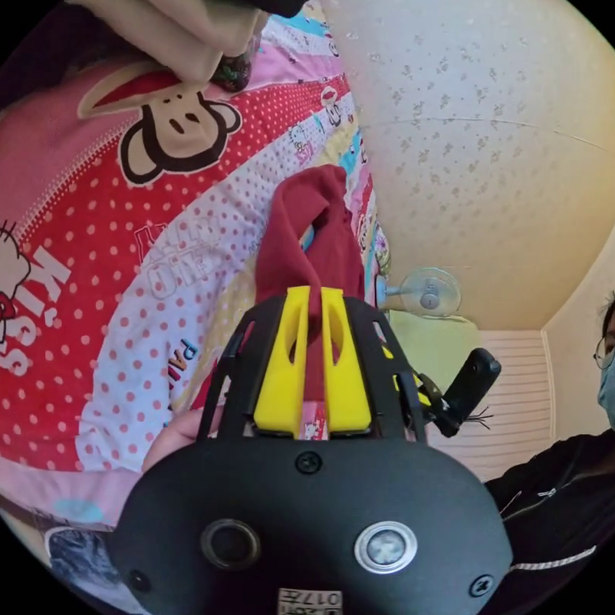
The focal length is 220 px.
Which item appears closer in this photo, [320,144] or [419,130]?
[320,144]

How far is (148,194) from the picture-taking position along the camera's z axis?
0.202 meters

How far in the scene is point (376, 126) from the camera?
3.884 ft

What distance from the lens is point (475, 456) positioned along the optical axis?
2.102 metres

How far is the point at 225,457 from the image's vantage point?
50 millimetres

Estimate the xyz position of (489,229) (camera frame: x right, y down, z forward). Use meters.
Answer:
(1.745, -0.725, 1.531)

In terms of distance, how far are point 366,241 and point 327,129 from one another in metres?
0.864

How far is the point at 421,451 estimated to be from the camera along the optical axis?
0.049 metres

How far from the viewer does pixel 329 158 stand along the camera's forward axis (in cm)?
74.3

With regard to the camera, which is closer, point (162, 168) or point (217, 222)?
point (162, 168)

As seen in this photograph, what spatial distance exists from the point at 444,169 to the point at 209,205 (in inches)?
72.07

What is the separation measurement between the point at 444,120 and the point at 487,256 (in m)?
1.505

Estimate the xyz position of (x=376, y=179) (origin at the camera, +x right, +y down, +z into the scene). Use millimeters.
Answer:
(577, -1068, 1561)

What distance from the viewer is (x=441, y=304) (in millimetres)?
1708

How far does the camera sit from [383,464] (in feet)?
0.157

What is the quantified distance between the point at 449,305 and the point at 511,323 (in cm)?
222.7

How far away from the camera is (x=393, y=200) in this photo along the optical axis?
5.515 feet

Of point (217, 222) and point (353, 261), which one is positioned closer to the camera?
point (217, 222)

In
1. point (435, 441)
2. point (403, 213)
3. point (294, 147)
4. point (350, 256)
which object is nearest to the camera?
point (294, 147)

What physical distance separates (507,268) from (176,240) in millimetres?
2918

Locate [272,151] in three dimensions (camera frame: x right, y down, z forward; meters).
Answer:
(-0.084, -0.352, 0.411)

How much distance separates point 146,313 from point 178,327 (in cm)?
5.1

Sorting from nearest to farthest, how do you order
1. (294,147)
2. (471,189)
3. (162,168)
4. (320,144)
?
(162,168) < (294,147) < (320,144) < (471,189)
